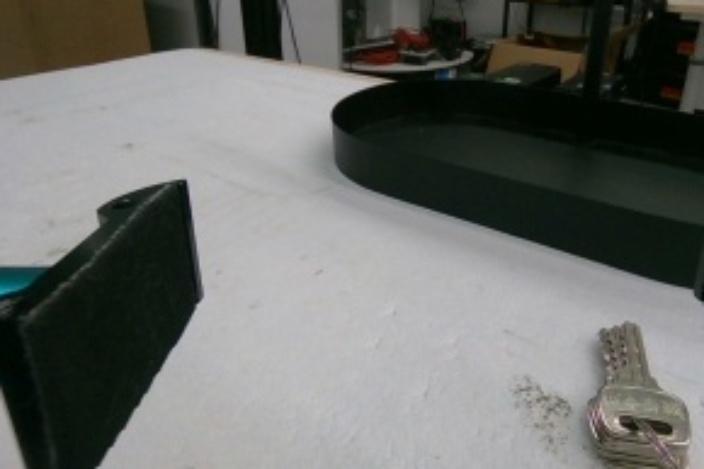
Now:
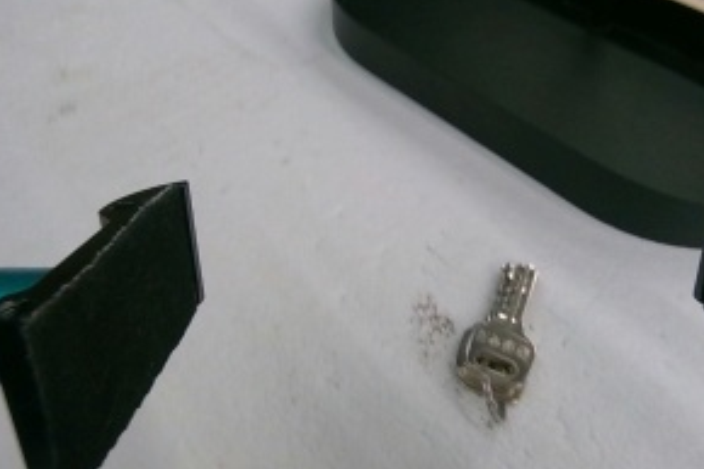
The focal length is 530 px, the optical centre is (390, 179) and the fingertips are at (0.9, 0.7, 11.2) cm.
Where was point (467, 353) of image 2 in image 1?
[605, 423]
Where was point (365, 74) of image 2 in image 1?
[379, 196]
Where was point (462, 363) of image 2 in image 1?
[604, 436]
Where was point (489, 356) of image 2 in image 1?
[635, 418]
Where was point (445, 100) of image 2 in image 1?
[474, 199]
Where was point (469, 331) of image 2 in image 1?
[594, 401]
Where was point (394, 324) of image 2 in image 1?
[498, 412]
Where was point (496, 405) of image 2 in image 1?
out of view
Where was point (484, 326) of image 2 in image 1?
[609, 391]
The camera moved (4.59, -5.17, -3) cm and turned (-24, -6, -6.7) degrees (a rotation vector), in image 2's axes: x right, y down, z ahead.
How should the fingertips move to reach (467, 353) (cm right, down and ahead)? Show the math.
In image 1: (605, 423)
Lens distortion: small
Corrected for the turn = (605, 423) rotated by (24, 6, 6.7) degrees = (631, 215)
Disparity in x = 631 - 467 = 164 px
Pixels from centre = 631 - 390 = 241 px
Depth = (focal length * move right - pixels from centre * move ahead) / disparity = (530 * 4.59 - 241 * (-3)) / 164 = (2432.7 - (-723)) / 164 = 3155.7 / 164 = 19.2 cm
Right of the camera = (x - centre x) * depth / focal length = (467 - 390) * 19.2 / 530 = 2.8 cm
Down from the camera = (y - centre y) * depth / focal length = (353 - 179) * 19.2 / 530 = 6.3 cm
Offset = (right, down, depth) - fingertips = (2.8, 6.3, 19.2) - (0.9, 0.7, 11.2) = (1.9, 5.6, 8.0) cm
Would closing now pinch that exact spot? no
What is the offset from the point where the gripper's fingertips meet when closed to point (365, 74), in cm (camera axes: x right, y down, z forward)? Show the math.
In image 1: (379, 196)
Lens distortion: small
Corrected for the turn = (379, 196) rotated by (24, 6, 6.7) degrees = (449, -35)
Disparity in y = -35 - 74 = -109 px
Pixels from centre = -35 - 179 = -214 px
Depth = (focal length * move down - pixels from centre * move ahead) / disparity = (530 * (-5.17) - (-214) * (-3)) / (-109) = (-2740.1 - 642) / (-109) = -3382.1 / (-109) = 31.0 cm
Right of the camera = (x - centre x) * depth / focal length = (365 - 390) * 31.0 / 530 = -1.5 cm
Down from the camera = (y - centre y) * depth / focal length = (74 - 179) * 31.0 / 530 = -6.1 cm
Offset = (right, down, depth) - fingertips = (-1.5, -6.1, 31.0) - (0.9, 0.7, 11.2) = (-2.4, -6.8, 19.8) cm
Would closing now pinch that exact spot? no
